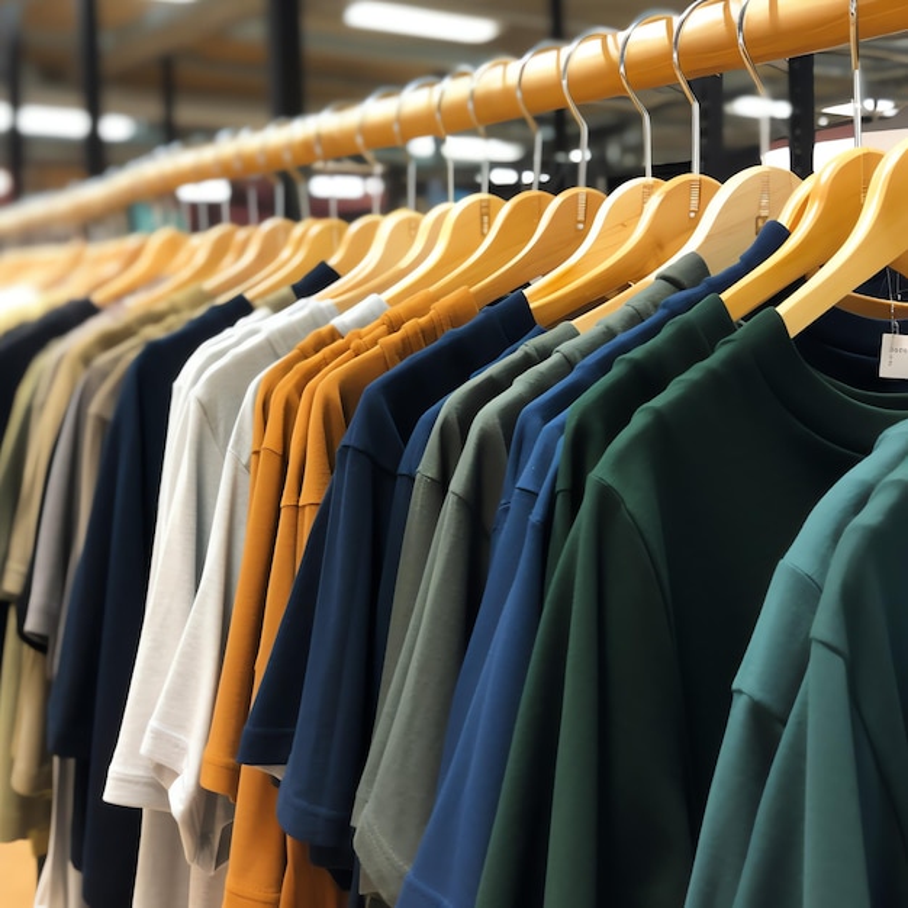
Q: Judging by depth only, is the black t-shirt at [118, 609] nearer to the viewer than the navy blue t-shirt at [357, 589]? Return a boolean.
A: False
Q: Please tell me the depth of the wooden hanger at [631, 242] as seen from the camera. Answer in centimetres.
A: 120.2 centimetres.
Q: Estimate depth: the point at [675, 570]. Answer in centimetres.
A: 94.8 centimetres.
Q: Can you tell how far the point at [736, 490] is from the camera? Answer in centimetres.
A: 97.2 centimetres.
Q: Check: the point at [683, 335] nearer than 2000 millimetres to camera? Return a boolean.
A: True
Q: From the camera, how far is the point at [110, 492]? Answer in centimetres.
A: 134.4 centimetres.
